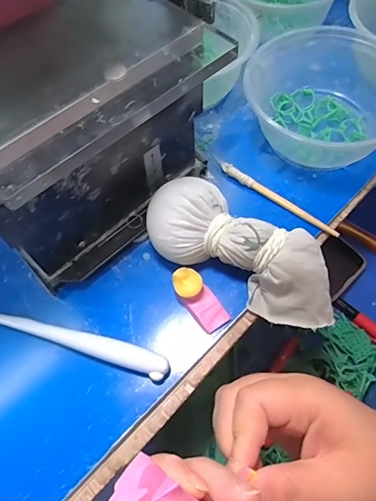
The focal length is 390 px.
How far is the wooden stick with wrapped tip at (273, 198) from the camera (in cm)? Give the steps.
Edge pixels: (219, 163), (336, 237)
Physical span ~ 11.5 cm
Span in pixels = sqrt((336 - 219)**2 + (237 - 163)**2) = 138 px
Depth = focal length * physical span / span in pixels = 390 * 11.5 / 138 = 32.5 cm
